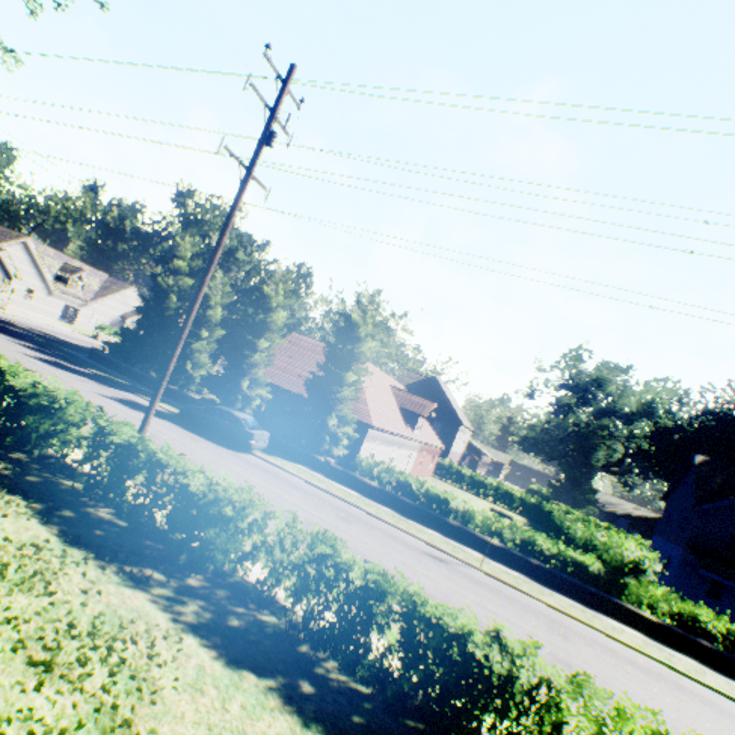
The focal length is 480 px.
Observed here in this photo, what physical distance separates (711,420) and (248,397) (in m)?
49.6

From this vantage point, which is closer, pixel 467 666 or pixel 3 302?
pixel 467 666

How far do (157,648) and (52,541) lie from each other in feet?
10.4

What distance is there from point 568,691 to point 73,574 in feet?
25.5

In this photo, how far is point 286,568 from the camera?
878cm

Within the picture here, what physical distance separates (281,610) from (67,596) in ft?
11.8

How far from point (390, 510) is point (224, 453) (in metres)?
8.50

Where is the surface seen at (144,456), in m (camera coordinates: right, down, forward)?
(-4.89, 1.97, 10.12)

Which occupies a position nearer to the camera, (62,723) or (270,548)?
(62,723)

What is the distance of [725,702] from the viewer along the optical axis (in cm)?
1575

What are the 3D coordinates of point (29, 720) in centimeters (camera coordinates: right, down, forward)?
(-351, 367, 462)

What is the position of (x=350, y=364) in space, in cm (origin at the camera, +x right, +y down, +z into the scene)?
(-109, -9, 2843)

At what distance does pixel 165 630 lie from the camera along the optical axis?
705cm

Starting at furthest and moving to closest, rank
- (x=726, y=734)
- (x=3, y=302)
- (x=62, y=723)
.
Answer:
(x=3, y=302) > (x=726, y=734) > (x=62, y=723)

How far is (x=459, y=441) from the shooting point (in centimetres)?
6244

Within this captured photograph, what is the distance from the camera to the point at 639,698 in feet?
42.1

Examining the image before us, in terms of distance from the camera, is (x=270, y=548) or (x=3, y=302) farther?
(x=3, y=302)

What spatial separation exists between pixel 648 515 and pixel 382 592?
7377cm

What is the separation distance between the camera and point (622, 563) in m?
22.4

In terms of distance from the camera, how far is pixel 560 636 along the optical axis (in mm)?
15308

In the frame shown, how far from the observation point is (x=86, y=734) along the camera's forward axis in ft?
15.6

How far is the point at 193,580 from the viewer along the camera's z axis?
29.3 feet

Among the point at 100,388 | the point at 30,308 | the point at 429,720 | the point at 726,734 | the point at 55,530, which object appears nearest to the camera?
the point at 429,720
